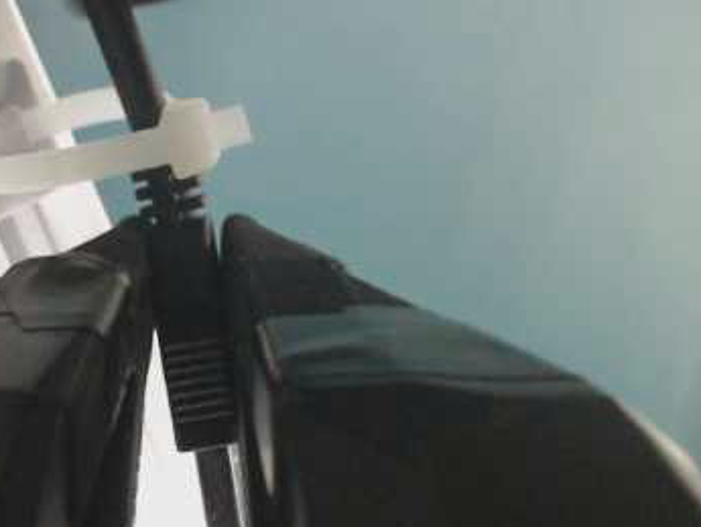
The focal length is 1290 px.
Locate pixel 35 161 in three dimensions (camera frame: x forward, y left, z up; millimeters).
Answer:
(151, 37, 12)

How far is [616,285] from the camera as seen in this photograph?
1.086 feet

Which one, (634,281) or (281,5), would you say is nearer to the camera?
(281,5)

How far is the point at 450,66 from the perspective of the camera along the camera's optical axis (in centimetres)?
28.8

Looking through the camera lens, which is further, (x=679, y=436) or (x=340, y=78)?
(x=679, y=436)

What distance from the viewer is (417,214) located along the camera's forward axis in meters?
0.278

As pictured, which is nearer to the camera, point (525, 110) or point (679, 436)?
point (525, 110)

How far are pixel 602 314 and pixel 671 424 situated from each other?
4.2 centimetres

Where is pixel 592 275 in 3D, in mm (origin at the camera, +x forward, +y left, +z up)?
(324, -58, -3)

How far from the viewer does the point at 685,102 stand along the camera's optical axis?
0.358 meters

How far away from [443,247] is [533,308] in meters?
0.034

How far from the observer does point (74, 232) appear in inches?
7.24

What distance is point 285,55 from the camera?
0.252 m

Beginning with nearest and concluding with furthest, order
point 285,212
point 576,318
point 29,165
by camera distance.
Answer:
point 29,165 < point 285,212 < point 576,318

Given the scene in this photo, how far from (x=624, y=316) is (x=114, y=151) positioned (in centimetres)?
20.3

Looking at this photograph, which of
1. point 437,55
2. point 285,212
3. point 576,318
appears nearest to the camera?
point 285,212

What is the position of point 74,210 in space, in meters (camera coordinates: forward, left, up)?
(0.184, 0.040, 0.007)

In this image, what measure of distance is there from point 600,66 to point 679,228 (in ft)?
0.172

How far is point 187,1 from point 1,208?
8.2 centimetres

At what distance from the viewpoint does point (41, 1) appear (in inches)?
8.33

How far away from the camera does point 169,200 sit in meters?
0.154

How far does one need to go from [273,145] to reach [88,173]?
0.307 feet

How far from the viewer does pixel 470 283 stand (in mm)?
290
